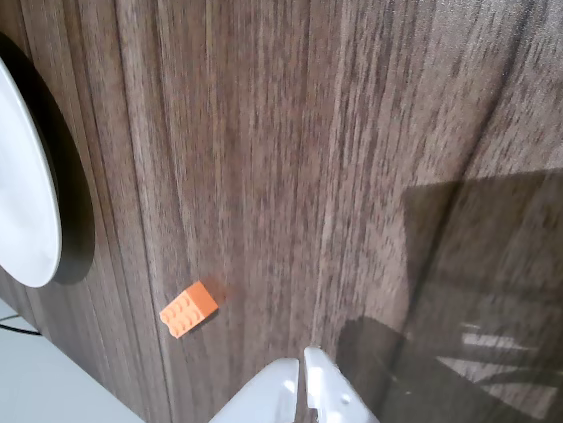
From the camera's viewpoint, the farther of the spot at pixel x=223, y=10 and the spot at pixel x=9, y=134 is the spot at pixel x=9, y=134.
From the camera's viewpoint, the farther of the spot at pixel x=536, y=413 and the spot at pixel x=273, y=301 is the spot at pixel x=273, y=301.
From the camera's viewpoint, the farther of the spot at pixel x=453, y=272 and the spot at pixel x=26, y=161 is the spot at pixel x=26, y=161.
From the viewpoint of this photo, the spot at pixel x=273, y=205 is 13 cm away.
The distance separating the spot at pixel x=453, y=272 and the spot at pixel x=273, y=301 is roughly 7 cm.
The straight-line distance between the spot at pixel x=223, y=10 and the spot at pixel x=26, y=161 is 19 cm.
